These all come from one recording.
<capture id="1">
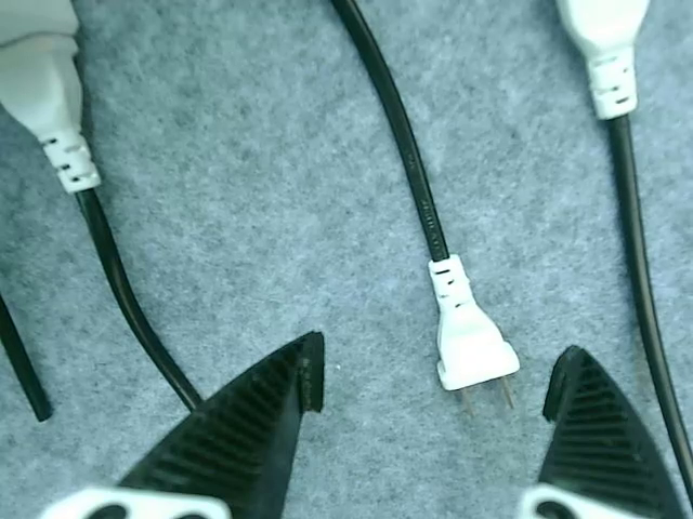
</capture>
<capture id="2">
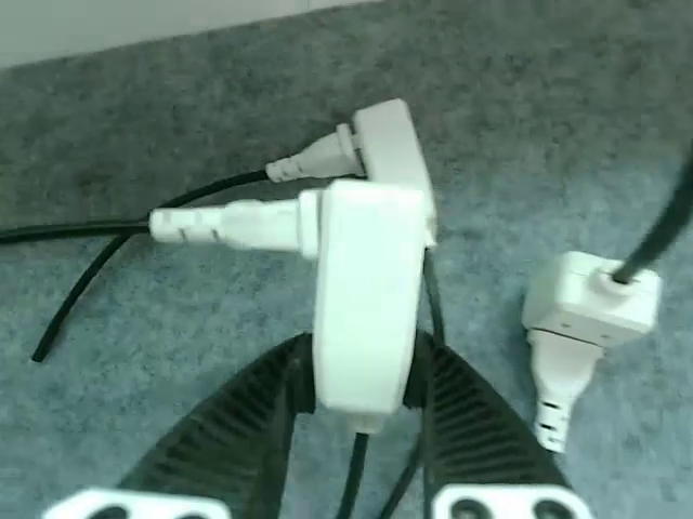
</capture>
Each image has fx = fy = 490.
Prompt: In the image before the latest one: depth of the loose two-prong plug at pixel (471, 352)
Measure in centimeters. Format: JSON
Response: {"value_cm": 14.8}

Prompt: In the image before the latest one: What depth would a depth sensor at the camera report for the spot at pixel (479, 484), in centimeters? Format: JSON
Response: {"value_cm": 17.7}

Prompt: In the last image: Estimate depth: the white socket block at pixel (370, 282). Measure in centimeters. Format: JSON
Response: {"value_cm": 10.4}

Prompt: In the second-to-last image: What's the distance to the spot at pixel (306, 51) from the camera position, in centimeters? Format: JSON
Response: {"value_cm": 13.6}

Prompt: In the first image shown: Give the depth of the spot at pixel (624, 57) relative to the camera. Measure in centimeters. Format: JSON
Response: {"value_cm": 12.8}

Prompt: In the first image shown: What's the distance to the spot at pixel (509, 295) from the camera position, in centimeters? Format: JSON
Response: {"value_cm": 15.4}

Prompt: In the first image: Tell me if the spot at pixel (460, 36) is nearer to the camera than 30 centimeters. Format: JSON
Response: {"value": true}

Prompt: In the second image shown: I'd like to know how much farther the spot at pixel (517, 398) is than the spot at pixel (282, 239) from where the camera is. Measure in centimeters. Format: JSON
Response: {"value_cm": 7.9}

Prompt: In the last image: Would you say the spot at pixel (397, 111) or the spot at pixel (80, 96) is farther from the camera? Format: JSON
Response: {"value": "spot at pixel (80, 96)"}

